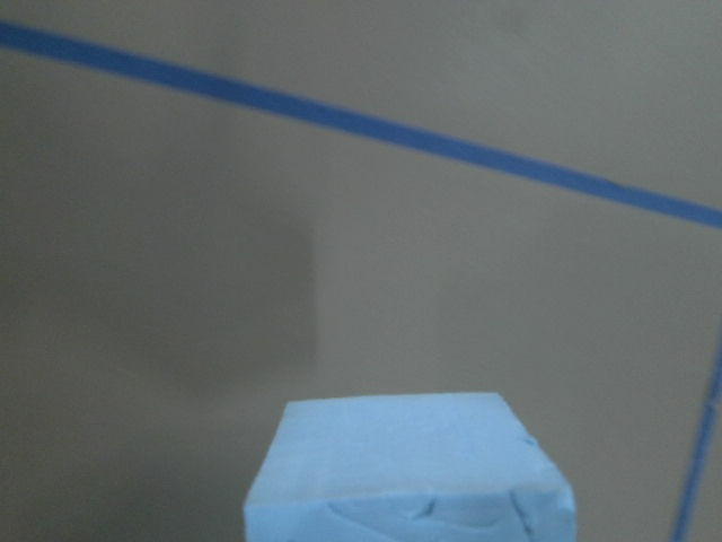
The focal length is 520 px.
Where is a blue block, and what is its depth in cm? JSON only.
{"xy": [434, 468], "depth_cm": 11.6}
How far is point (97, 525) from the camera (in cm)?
19.9
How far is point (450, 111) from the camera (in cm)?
23.1
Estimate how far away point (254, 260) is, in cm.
21.0
